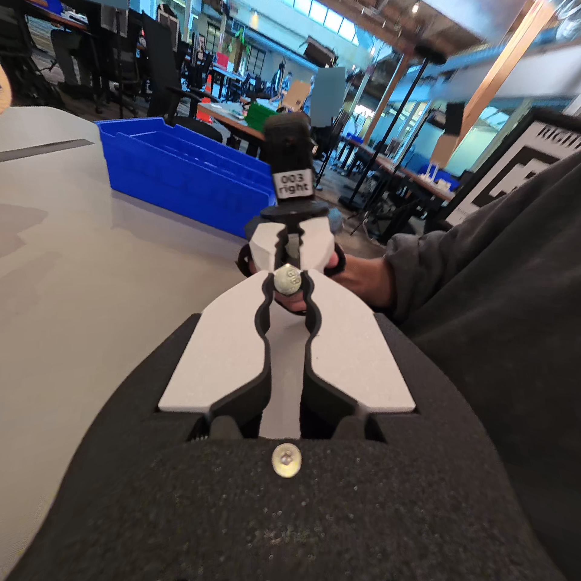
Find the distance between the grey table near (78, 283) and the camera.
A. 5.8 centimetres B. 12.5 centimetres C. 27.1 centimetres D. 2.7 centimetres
C
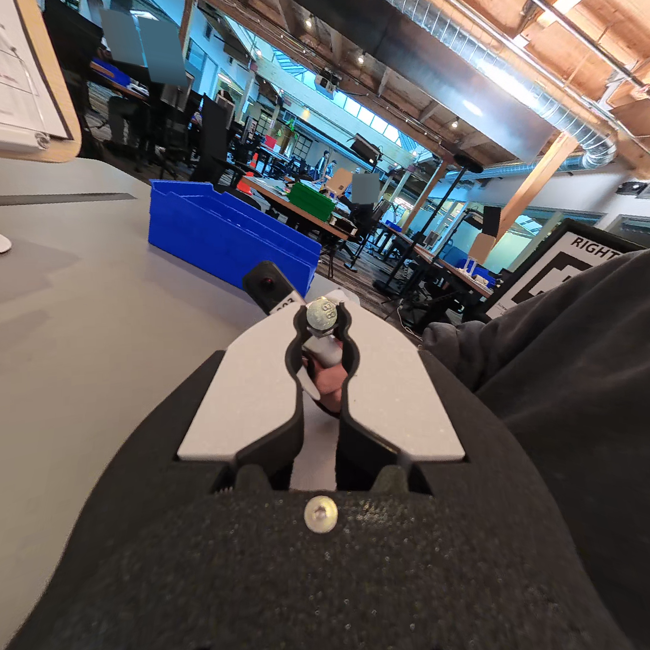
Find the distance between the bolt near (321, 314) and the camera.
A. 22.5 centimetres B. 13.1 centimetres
B
